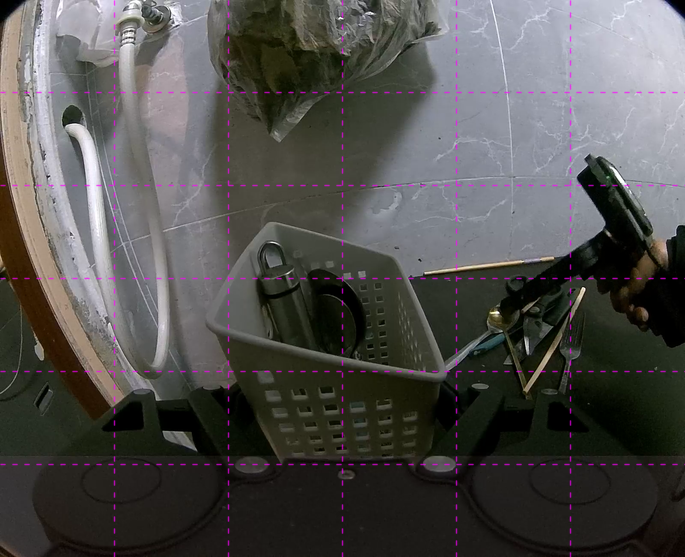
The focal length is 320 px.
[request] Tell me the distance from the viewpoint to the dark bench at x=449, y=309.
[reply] 38.7 centimeters
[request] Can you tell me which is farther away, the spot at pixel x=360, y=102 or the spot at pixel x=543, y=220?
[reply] the spot at pixel x=543, y=220
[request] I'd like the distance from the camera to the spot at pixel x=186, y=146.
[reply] 36.9 centimeters
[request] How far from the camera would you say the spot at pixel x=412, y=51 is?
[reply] 32.5 centimeters
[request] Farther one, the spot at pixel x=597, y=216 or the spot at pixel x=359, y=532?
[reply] the spot at pixel x=597, y=216
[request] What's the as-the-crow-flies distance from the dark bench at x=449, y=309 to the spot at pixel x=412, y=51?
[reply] 34.4 centimeters
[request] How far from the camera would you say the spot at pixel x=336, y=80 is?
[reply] 24.9 centimeters
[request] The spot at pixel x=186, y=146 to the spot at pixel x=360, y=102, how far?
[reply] 24.3 centimeters
